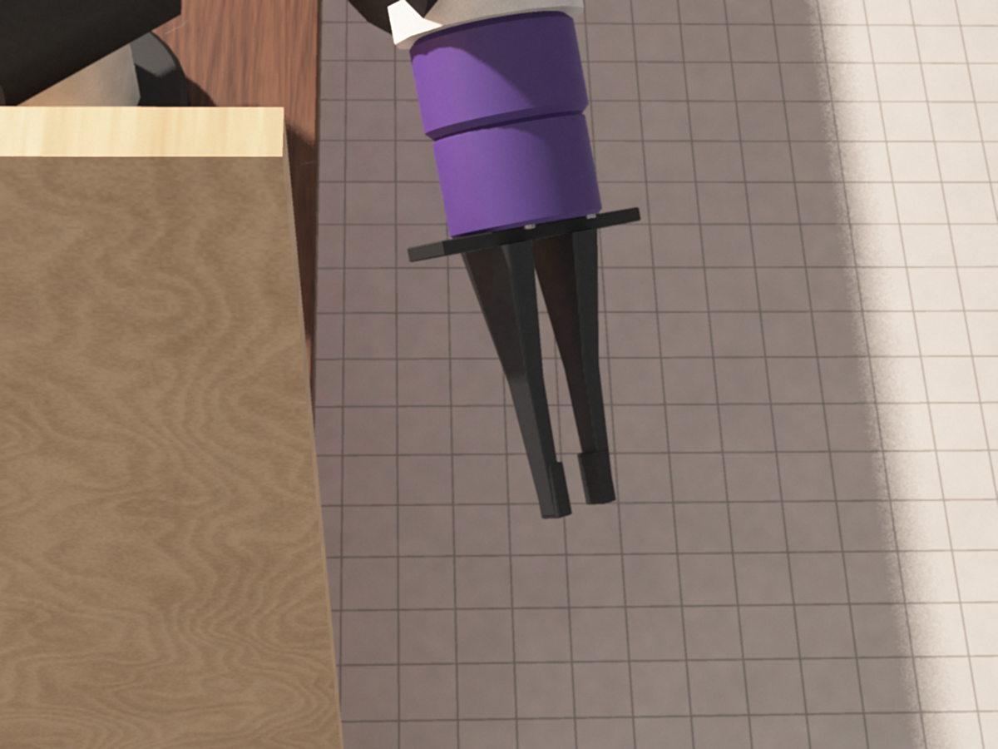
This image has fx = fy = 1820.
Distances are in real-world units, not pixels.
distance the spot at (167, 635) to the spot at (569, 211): 40.0 cm
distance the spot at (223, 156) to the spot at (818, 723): 126.2 cm
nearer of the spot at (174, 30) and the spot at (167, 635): the spot at (167, 635)
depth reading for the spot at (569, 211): 72.9 cm
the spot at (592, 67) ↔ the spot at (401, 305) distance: 38.4 cm
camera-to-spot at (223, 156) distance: 60.1 cm
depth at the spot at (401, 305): 192.5 cm
